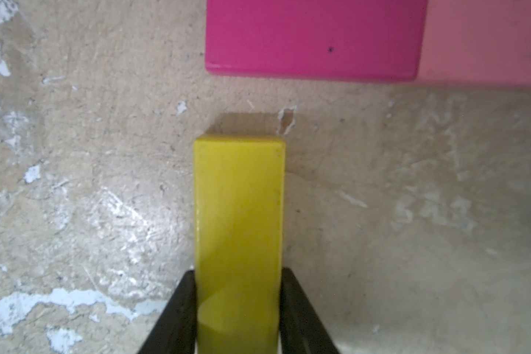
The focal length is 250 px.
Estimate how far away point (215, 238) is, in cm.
8.0
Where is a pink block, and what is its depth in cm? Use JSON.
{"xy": [508, 18], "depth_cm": 6.7}
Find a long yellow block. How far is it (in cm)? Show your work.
Pixel: (238, 165)
Endpoints: (196, 250), (281, 250)
Apparent size = 281 − 196 = 85 px
Actual size ≈ 2.7 cm
Distance from the camera = focal length × actual size ÷ apparent size = 250 × 2.7 ÷ 85 = 7.9 cm
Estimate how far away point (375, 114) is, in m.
0.086
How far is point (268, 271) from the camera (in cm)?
8.0
